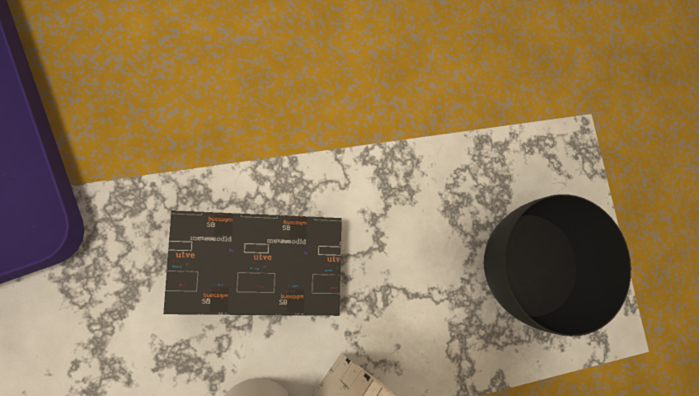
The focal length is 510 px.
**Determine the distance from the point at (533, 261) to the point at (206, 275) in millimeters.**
295

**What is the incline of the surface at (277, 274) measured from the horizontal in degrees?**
0

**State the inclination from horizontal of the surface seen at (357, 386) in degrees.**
90

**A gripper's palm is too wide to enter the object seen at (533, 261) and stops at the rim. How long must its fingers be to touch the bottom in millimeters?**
58

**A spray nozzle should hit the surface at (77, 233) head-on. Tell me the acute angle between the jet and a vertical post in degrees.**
90

